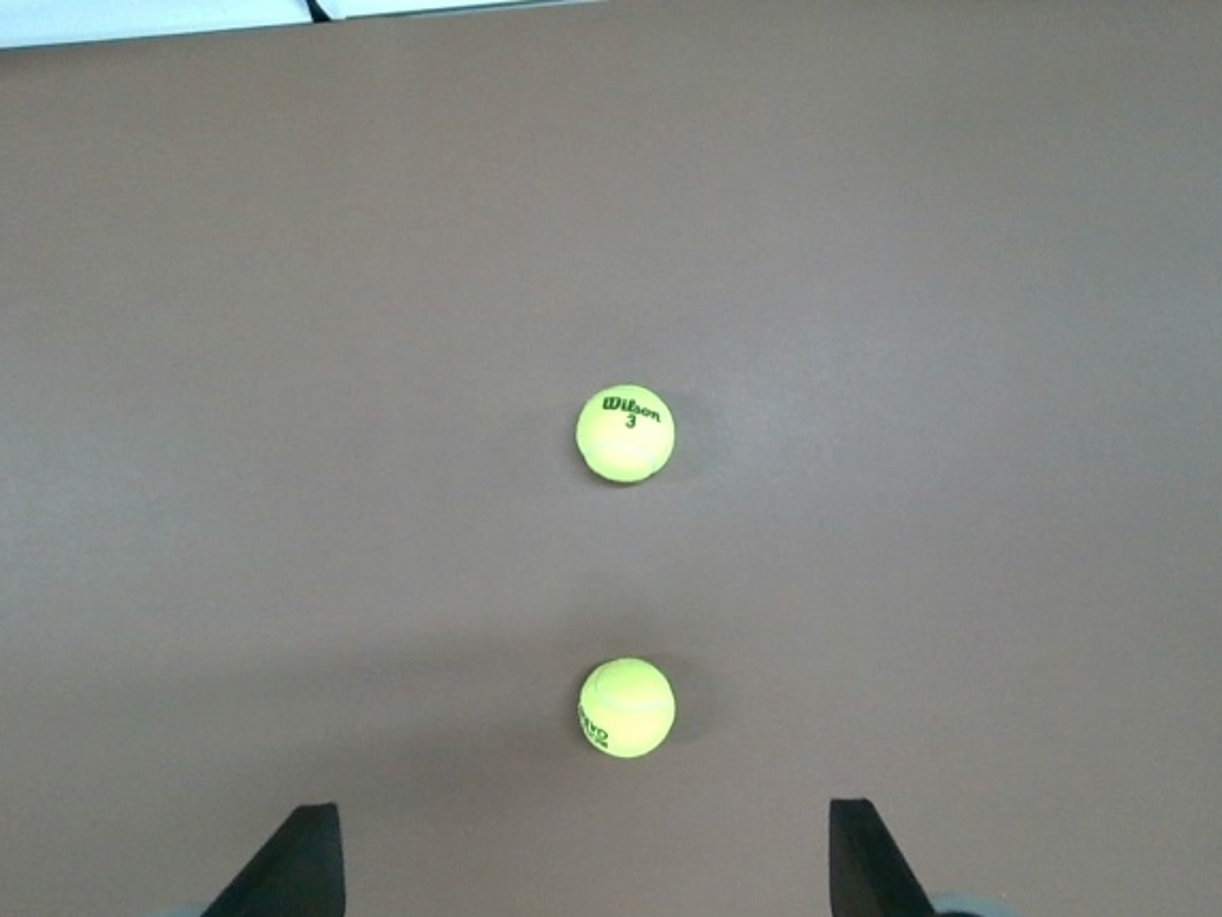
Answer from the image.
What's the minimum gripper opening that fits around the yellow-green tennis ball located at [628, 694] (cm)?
6.5 cm
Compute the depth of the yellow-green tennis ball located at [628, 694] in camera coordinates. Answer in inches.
21.7 in
